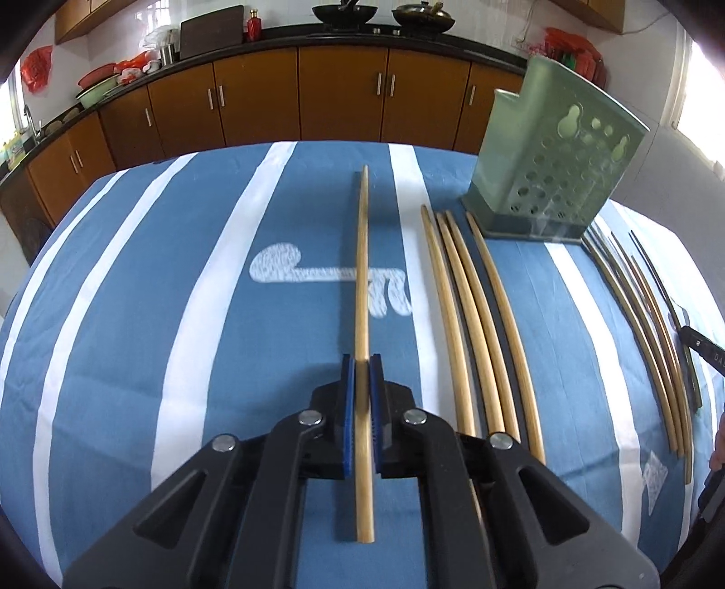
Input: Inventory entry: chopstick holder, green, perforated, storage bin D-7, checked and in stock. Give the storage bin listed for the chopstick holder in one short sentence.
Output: The chopstick holder is listed in storage bin D-7.
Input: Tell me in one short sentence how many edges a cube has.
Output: A cube has twelve edges.
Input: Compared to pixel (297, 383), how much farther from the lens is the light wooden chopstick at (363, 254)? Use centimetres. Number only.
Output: 4.3
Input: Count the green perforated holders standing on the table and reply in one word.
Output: One
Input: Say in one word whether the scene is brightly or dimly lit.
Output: Brightly
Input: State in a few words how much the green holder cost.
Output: Can't tell from the photo
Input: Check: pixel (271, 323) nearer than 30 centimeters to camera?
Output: Yes.
